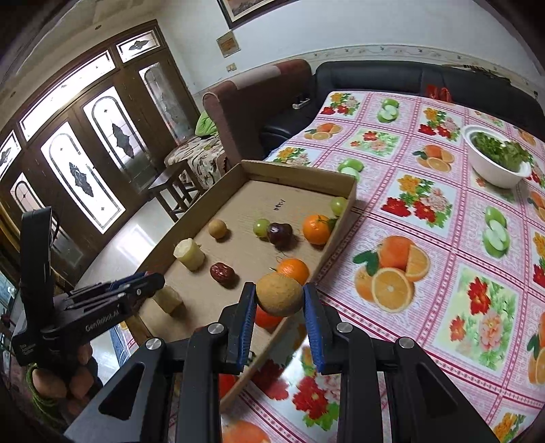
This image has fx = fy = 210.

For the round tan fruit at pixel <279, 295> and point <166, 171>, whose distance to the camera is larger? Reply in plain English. Point <166, 171> is deeper.
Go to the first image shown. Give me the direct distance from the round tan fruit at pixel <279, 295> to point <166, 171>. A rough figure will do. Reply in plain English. ~199 cm
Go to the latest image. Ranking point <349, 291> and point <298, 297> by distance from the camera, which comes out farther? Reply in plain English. Point <349, 291> is more distant.
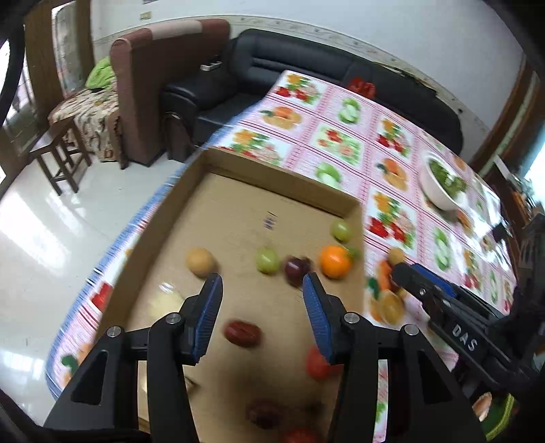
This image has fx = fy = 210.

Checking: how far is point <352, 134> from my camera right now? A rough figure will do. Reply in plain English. About 38 cm from the camera.
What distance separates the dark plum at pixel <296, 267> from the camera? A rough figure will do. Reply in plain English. Depth: 19 cm.
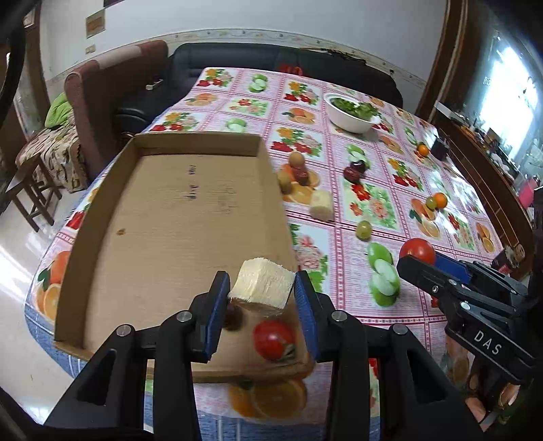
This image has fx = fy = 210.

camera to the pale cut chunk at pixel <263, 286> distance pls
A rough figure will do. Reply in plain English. It's 10 cm away.
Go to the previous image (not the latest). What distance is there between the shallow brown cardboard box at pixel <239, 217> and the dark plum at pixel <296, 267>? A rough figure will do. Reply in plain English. That's roughly 9 cm.
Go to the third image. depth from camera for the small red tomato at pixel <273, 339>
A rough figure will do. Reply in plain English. Close to 13 cm.
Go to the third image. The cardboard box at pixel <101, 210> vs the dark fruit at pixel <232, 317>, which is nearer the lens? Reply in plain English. the dark fruit
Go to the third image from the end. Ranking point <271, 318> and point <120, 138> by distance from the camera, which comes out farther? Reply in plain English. Point <120, 138> is deeper.
